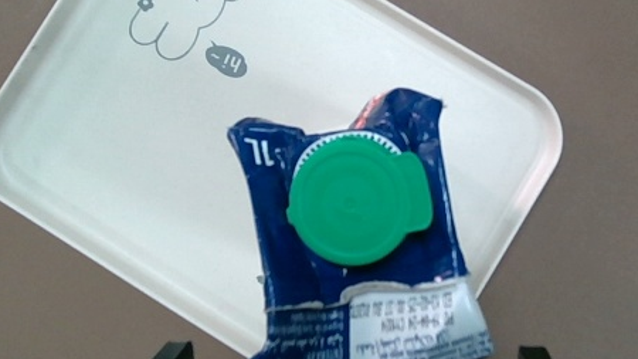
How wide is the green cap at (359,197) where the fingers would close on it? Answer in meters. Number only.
0.035
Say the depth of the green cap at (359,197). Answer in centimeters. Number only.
13.3
